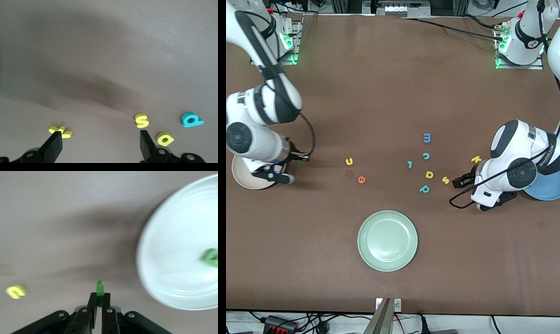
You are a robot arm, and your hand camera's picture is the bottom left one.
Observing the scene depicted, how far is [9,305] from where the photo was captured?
25.7 centimetres

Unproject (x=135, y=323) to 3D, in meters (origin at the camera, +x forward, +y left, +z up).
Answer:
(0.100, -0.019, -0.054)

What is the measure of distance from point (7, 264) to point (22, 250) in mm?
41

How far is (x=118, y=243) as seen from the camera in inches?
8.01

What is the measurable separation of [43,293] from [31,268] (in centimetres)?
5.3

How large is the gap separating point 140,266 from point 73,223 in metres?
0.117

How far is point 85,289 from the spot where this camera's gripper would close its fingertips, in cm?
8.1

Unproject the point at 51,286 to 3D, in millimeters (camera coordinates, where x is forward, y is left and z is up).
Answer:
(237, 107, -61)

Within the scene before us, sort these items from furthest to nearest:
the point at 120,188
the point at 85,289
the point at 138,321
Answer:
the point at 85,289
the point at 120,188
the point at 138,321

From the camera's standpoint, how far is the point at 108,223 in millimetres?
193

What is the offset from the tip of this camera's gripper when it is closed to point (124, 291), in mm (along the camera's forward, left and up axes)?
(73, -37, -10)

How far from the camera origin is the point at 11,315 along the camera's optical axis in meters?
0.266

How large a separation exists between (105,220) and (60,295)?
16.2cm

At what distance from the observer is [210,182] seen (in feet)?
0.515

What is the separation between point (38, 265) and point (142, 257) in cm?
17.2

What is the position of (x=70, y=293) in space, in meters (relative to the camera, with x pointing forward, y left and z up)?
(0.241, 0.073, -0.074)

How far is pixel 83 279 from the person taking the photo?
230 mm

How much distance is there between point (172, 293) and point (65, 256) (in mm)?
188

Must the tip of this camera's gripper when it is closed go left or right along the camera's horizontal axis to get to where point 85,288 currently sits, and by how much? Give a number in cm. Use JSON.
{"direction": "left", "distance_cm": 3.4}

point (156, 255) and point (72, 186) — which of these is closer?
point (72, 186)

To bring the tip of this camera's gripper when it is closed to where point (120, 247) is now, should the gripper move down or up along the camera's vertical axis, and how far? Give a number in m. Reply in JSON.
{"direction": "up", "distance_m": 0.068}

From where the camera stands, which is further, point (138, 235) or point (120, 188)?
point (138, 235)

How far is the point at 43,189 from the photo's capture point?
17.8cm

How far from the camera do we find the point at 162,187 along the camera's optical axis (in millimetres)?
173

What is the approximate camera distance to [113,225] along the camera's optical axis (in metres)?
0.194

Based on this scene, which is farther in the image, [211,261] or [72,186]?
[211,261]

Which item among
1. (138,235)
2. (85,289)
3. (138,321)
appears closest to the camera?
(138,321)
